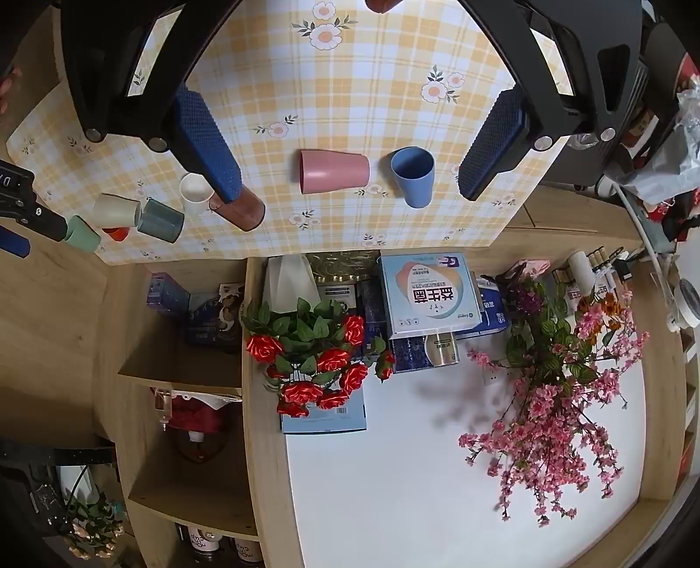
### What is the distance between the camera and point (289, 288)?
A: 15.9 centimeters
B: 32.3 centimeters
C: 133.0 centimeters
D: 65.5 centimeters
D: 65.5 centimeters

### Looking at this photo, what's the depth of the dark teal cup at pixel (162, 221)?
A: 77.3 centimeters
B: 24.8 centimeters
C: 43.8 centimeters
C: 43.8 centimeters

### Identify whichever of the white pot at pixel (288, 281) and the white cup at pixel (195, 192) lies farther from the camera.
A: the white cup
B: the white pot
B: the white pot

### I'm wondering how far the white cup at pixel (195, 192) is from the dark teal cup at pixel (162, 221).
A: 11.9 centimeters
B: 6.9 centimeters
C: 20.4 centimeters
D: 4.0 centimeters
A: 11.9 centimeters

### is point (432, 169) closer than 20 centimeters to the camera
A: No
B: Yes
A: No

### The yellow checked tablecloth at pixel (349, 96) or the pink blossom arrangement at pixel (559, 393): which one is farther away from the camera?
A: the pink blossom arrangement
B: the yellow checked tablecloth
A: the pink blossom arrangement

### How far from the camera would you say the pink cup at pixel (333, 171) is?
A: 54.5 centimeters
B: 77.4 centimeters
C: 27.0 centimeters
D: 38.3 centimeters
D: 38.3 centimeters

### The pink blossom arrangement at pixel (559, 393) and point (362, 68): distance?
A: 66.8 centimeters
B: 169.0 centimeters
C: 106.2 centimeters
C: 106.2 centimeters

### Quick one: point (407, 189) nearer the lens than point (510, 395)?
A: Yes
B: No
A: Yes

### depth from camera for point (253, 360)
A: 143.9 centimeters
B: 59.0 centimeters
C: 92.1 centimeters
B: 59.0 centimeters

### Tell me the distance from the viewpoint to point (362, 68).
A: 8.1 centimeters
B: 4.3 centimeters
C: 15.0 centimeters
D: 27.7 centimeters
D: 27.7 centimeters

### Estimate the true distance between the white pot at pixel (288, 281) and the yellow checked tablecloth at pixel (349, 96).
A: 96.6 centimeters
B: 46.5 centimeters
B: 46.5 centimeters

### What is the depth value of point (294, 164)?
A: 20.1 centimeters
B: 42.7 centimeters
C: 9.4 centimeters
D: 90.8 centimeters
B: 42.7 centimeters

